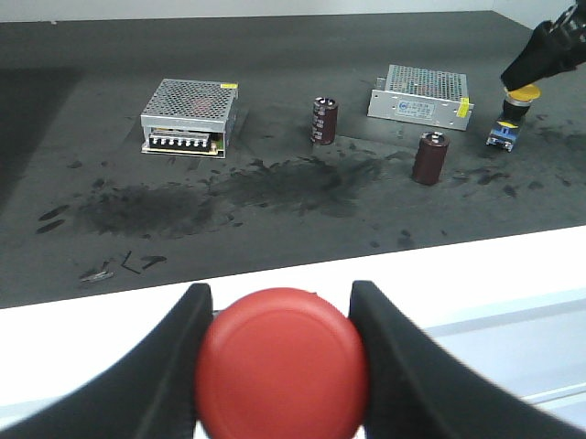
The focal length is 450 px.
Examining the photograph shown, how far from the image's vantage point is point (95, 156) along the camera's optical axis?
513 mm

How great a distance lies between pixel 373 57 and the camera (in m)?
0.804

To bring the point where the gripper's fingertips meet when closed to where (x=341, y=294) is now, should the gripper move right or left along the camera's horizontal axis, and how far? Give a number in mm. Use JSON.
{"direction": "right", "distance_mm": 44}

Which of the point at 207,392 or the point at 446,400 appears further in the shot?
the point at 207,392

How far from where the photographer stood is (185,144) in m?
0.518

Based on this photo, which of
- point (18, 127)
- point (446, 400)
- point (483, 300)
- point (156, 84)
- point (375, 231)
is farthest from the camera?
point (156, 84)

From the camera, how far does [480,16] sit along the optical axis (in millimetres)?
1040

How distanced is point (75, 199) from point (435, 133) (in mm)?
376

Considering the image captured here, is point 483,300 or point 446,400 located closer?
point 446,400

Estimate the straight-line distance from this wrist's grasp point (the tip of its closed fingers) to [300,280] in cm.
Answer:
23.1

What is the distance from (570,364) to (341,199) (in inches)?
10.06

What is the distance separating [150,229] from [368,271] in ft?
0.664

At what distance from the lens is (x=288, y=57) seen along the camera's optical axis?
787 mm

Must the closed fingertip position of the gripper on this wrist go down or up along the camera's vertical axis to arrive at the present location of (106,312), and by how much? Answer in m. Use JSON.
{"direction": "down", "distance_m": 0.050}

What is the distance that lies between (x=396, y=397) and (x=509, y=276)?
1.079 ft

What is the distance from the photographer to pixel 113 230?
1.370 feet

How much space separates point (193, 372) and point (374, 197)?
15.87 inches

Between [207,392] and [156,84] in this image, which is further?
[156,84]

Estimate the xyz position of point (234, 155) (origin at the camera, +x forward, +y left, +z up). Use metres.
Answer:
(0.530, 0.056, 0.052)

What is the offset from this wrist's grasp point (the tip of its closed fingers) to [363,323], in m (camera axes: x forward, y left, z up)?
(-0.019, -0.018, 0.002)

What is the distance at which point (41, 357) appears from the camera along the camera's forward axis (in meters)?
0.295

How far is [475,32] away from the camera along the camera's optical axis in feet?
3.089

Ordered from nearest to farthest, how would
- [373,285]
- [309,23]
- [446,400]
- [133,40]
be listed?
[446,400] → [373,285] → [133,40] → [309,23]

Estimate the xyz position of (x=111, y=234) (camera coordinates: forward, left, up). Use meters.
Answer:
(0.413, 0.156, -0.032)

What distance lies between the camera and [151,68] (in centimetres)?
72.2

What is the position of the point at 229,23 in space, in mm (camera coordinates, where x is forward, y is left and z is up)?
(919, 108, 357)

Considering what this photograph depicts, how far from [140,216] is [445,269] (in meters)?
0.279
